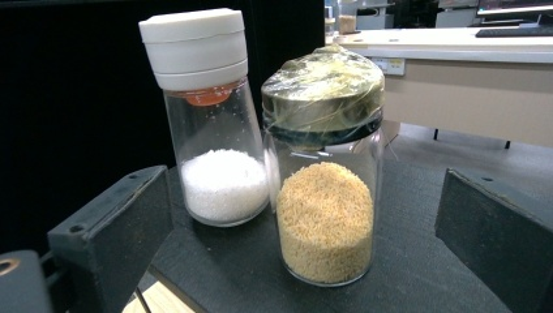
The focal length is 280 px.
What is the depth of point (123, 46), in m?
1.012
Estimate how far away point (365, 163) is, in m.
0.127
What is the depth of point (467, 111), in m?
1.341
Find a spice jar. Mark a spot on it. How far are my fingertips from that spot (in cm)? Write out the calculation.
Where the fingertips would meet: pixel (298, 173), depth ~ 11.2 cm
Spice jar: pixel (324, 91), depth ~ 11.0 cm
Forward = object depth - fingertip depth = 11.0 - 11.2 = -0.2 cm
Right of the fingertips ~ 1.0 cm
Down from the fingertips ~ -3.2 cm
Distance = sqrt(forward**2 + right**2 + down**2) = sqrt((-0.2)**2 + 1.0**2 + (-3.2)**2) = 3.4 cm
